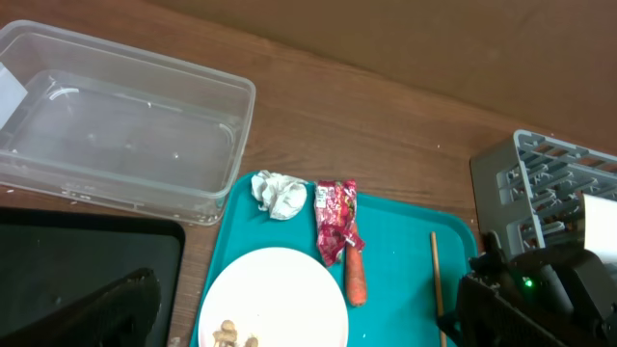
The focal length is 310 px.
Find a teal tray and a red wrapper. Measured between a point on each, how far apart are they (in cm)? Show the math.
Teal tray: pixel (395, 321), depth ≈ 44.5 cm
Red wrapper: pixel (335, 192), depth ≈ 47.7 cm
Difference across the image ≈ 20.1 cm
Depth difference = 47.7 − 44.5 = 3.2 cm
Straight-line distance = √(difference across the image² + depth difference²) = √(20.1² + 3.2²) = 20.4 cm
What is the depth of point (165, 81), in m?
0.46
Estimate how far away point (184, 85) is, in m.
0.46
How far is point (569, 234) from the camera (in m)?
0.50
